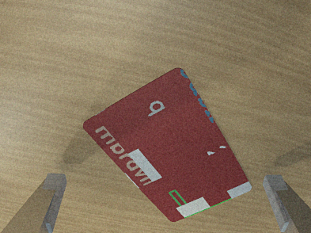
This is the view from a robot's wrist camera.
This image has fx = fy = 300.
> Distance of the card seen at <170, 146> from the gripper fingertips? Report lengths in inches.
0.7
